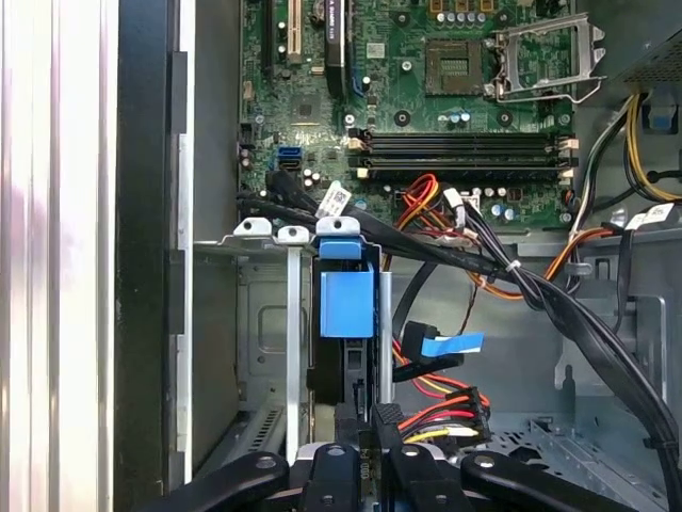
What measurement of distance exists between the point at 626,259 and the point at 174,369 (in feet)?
0.784

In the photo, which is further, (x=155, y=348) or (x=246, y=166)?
(x=246, y=166)

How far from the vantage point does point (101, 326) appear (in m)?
0.332

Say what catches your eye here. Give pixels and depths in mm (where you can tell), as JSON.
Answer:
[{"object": "disk", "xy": [347, 304], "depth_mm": 169}, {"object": "blue-tipped cable", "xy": [450, 342]}]

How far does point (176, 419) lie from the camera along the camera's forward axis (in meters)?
0.159

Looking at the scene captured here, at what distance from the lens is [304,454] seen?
117 mm

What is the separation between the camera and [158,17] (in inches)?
6.12

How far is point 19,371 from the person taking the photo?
1.093 ft

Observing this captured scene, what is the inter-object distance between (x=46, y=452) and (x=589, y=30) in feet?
1.667

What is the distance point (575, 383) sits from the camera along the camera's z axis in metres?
0.263

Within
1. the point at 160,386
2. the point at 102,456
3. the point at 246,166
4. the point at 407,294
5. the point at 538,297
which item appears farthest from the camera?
the point at 102,456

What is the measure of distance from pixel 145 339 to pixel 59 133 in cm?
27.1

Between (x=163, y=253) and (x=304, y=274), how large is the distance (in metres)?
0.055

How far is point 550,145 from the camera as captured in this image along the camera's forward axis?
297 mm

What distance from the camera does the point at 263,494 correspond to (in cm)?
9.7

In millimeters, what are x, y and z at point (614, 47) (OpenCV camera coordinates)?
(178, -138, 270)

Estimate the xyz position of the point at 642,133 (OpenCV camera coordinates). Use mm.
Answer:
(229, -95, 315)

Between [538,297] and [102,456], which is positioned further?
[102,456]
